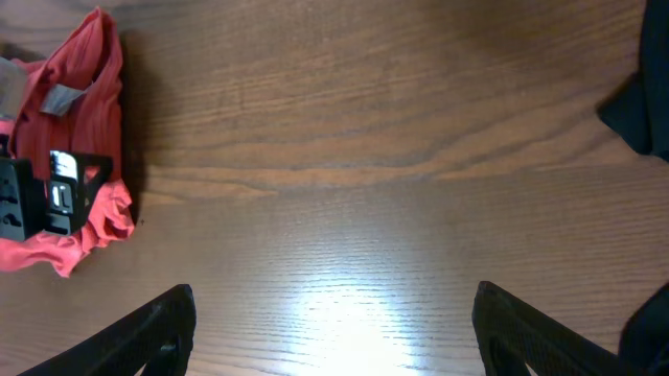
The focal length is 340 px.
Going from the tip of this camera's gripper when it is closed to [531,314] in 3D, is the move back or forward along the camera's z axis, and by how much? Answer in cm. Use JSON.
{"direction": "back", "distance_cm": 2.2}

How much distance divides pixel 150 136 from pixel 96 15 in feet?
0.415

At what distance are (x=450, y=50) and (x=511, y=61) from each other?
0.048 metres

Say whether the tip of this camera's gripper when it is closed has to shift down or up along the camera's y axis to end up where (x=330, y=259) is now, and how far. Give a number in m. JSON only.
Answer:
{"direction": "down", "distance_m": 0.032}

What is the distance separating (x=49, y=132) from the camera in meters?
0.314

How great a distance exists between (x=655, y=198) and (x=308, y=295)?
280 mm

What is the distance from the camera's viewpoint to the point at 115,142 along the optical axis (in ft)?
1.136

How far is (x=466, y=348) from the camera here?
10.99 inches

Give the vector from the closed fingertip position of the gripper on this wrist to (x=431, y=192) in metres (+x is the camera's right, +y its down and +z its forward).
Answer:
(0.084, -0.030, 0.188)

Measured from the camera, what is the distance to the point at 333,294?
0.308 meters

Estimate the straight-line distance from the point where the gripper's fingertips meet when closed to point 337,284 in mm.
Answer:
220

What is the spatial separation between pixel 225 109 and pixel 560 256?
1.044ft

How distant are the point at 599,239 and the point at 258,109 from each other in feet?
0.989

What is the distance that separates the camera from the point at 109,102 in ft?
1.119

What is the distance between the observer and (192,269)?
34.9 cm

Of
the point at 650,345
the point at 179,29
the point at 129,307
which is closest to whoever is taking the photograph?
the point at 650,345

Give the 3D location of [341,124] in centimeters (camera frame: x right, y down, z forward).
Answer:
(0.9, -5.5, 30.2)

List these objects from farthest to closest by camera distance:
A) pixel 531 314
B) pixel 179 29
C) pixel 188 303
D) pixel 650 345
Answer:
pixel 179 29, pixel 650 345, pixel 188 303, pixel 531 314

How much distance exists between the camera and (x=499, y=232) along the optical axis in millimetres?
270

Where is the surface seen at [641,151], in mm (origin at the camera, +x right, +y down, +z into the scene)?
(220, -24, 238)

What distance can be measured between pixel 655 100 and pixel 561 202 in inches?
3.48

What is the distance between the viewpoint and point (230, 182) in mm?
334

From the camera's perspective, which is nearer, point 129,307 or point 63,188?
point 63,188

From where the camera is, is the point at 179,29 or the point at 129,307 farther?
the point at 129,307

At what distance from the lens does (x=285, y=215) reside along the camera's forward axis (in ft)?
1.046

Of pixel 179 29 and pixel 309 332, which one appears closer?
pixel 309 332

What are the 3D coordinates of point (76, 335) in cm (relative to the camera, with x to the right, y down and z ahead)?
(-29.9, 17.6, 39.5)
